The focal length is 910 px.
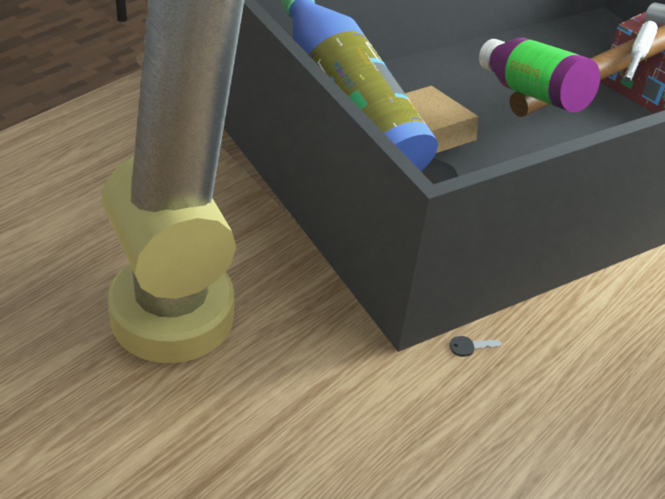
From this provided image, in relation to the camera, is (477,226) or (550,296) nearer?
(477,226)

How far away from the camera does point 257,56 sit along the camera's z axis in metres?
0.846

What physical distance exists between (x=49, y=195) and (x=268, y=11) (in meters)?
0.298

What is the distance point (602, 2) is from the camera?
123.4 cm

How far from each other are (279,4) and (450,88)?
22.9cm

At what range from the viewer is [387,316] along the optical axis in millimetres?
768

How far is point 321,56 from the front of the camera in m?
0.828

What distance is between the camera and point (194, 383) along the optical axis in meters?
0.730

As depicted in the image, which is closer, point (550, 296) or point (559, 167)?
point (559, 167)

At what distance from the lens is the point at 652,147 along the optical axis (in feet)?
2.523

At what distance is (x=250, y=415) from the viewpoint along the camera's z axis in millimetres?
712

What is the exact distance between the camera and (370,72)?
81.0 centimetres

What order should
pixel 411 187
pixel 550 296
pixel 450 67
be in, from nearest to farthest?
pixel 411 187, pixel 550 296, pixel 450 67

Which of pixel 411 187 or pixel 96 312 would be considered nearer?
pixel 411 187

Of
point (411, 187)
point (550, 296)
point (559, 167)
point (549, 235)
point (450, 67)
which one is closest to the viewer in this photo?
point (411, 187)

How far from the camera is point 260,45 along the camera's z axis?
0.832 m

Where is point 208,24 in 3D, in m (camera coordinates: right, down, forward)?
(-0.077, -0.140, 0.568)

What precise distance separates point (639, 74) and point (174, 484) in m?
0.717

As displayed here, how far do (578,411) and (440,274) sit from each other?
0.159 m

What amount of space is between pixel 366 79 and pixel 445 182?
177 mm

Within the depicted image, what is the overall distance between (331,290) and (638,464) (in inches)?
11.53

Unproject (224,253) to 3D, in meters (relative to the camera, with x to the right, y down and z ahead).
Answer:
(-0.082, 0.003, 0.690)

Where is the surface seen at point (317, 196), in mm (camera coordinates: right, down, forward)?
(-13, -47, 820)
